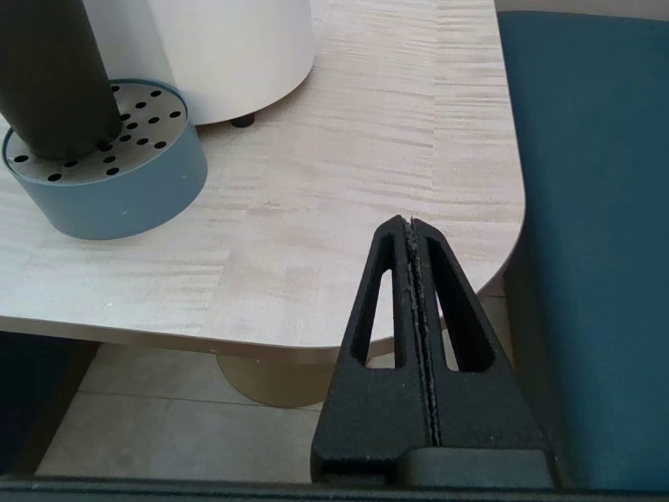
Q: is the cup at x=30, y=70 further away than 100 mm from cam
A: Yes.
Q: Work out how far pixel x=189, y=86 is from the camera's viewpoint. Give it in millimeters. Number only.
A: 346
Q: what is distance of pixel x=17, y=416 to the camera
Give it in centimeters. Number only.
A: 86.5
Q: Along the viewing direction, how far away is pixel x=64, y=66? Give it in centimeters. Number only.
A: 26.1
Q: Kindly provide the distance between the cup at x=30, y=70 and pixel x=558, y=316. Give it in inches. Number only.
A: 25.0
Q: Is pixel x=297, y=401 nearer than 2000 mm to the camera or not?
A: Yes.
